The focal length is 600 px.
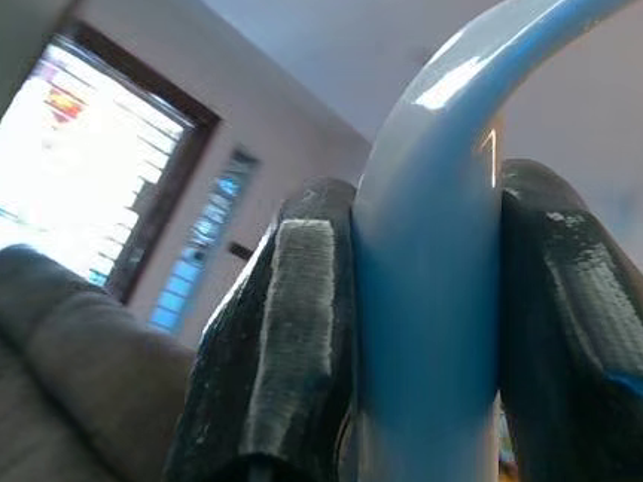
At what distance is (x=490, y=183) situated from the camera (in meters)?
0.08

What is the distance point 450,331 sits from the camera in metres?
0.08

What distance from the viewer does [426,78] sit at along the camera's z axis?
0.268 ft

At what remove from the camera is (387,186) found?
76 mm

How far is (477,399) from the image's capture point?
0.271ft

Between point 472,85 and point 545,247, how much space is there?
0.02 metres

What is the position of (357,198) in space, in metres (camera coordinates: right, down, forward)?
(0.005, -0.006, 0.083)

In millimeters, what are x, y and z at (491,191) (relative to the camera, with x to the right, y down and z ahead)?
(22, -6, 77)

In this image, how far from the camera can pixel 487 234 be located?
7.6 cm

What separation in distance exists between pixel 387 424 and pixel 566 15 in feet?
0.19

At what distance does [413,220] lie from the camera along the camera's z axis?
0.243ft

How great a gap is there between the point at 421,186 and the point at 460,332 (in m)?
0.02

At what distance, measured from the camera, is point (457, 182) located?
2.87 inches

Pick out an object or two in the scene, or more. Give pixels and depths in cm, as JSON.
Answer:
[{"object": "blue handle", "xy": [432, 229], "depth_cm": 7.4}]
